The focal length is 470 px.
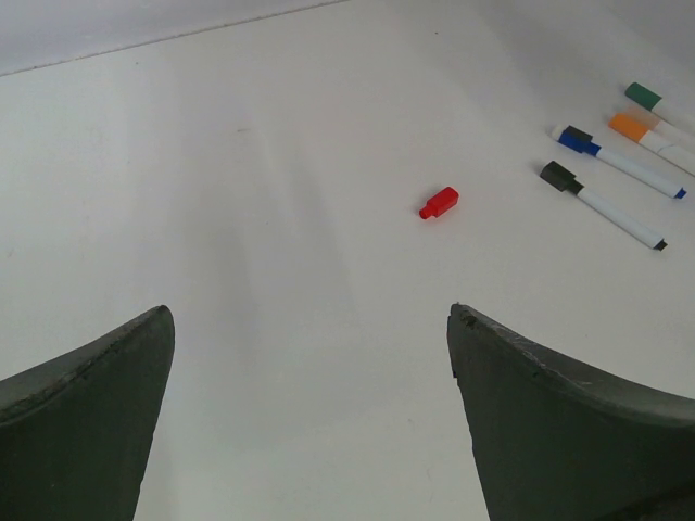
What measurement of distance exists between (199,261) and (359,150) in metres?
0.172

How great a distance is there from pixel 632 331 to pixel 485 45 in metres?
0.329

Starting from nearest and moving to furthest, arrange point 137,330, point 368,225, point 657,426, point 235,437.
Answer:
point 657,426 → point 137,330 → point 235,437 → point 368,225

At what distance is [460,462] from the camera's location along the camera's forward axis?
279mm

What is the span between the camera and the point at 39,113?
0.445 meters

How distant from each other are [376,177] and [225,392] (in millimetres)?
213

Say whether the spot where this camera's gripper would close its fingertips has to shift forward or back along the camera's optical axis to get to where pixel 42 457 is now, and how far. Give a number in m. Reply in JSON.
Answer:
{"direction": "back", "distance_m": 0.074}

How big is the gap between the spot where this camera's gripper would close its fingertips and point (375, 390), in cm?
16.8

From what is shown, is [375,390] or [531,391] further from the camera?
[375,390]

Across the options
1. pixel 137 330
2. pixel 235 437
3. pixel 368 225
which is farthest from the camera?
pixel 368 225

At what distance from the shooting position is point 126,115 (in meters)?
0.443

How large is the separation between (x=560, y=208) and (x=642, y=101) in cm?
15.9

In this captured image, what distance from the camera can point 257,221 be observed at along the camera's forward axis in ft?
1.227

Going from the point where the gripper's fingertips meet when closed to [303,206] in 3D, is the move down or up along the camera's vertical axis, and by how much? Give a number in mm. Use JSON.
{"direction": "up", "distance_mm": 62}

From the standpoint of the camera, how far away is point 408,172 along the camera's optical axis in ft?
1.324

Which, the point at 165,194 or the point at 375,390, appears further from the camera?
the point at 165,194

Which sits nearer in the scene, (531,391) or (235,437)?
(531,391)

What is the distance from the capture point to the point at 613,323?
32.8cm

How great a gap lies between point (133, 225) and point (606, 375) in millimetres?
362

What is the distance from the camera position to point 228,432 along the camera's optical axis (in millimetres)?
286

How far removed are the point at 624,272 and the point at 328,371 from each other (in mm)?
227

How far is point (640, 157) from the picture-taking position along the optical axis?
0.413m

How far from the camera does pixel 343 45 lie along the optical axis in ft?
1.649

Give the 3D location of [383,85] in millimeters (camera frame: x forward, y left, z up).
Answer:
(465, -35, 174)

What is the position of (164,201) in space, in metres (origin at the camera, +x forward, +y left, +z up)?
(0.385, 0.155, 0.050)

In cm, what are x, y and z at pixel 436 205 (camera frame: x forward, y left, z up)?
(37.2, -6.8, 4.3)

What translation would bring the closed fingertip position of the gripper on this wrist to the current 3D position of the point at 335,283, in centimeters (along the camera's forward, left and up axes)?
(19.4, -0.2, 0.1)
